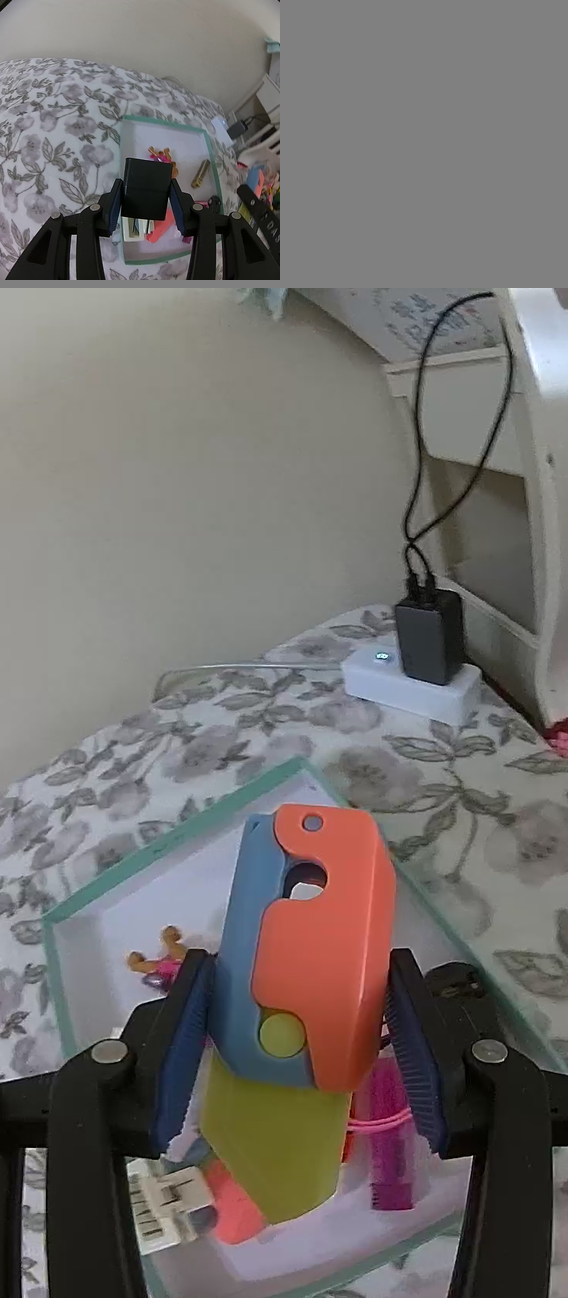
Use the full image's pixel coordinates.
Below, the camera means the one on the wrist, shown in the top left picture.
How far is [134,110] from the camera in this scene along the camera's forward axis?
337 mm

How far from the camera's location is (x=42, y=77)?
0.32 meters

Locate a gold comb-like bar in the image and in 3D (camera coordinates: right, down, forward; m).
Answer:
[201,176], at (0.137, 0.080, 0.268)

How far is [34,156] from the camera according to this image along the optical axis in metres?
0.21

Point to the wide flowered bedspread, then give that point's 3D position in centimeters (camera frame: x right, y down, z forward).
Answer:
(36, 133), at (-23.3, -1.8, 23.6)

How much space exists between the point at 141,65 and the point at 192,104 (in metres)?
0.24

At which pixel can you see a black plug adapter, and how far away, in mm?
(146, 190), 99 mm

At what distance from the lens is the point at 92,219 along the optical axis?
0.06m

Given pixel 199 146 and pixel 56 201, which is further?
pixel 199 146

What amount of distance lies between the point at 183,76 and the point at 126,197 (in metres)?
0.51

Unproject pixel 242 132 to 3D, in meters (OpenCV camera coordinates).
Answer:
(0.316, -0.030, 0.327)

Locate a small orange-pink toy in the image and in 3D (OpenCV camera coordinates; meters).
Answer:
[160, 154], at (0.042, 0.029, 0.266)

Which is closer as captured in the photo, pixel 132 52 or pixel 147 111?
pixel 147 111

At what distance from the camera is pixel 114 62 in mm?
449

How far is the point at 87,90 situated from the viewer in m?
0.33

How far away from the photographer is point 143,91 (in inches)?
15.57

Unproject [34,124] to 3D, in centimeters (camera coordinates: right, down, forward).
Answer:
(-25.2, -4.1, 24.3)

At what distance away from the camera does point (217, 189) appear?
26.3cm

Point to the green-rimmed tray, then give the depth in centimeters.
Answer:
[206, 137], 33.6 centimeters

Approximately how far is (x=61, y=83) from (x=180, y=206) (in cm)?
42.0

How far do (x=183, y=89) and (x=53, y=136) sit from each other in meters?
0.46

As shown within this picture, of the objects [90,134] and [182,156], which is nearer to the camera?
[90,134]
